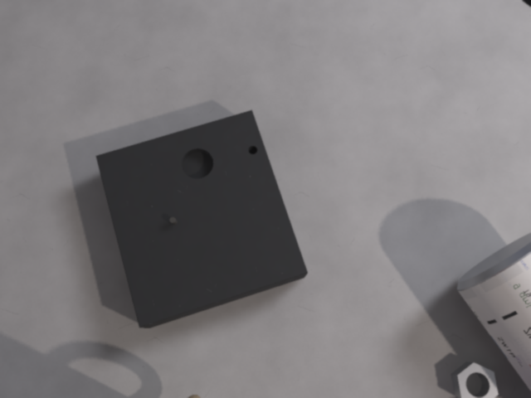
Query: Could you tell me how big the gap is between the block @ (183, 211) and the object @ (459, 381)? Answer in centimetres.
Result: 12.4
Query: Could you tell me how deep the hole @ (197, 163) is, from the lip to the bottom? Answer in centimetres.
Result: 0.8
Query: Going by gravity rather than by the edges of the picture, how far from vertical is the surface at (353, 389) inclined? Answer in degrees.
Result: 90
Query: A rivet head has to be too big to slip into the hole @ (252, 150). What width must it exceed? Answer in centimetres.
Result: 0.7
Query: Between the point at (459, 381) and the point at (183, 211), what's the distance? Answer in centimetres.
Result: 22.5
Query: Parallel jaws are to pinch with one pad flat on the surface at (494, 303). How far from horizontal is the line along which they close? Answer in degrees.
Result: 30
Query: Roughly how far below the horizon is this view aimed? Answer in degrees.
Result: 75
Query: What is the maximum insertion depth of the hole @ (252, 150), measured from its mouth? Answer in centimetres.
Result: 0.8
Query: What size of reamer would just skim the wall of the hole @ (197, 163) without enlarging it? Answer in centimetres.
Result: 2.3
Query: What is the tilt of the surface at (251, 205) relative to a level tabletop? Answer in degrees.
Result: 0
